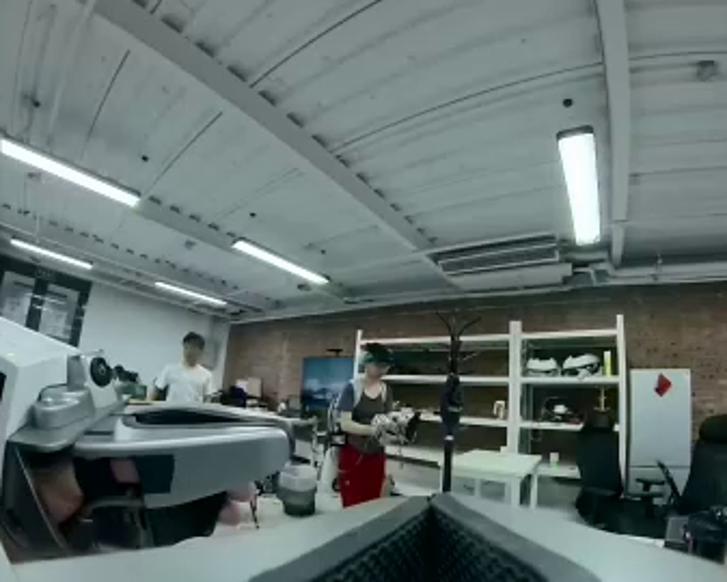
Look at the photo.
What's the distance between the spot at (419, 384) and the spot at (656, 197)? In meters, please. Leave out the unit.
3.41
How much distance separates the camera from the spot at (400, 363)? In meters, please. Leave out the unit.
4.36
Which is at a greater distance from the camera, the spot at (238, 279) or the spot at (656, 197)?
spot at (238, 279)
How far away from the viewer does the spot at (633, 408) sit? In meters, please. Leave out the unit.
2.07
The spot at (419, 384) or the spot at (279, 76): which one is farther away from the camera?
spot at (419, 384)
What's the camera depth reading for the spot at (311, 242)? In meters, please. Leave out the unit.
4.06
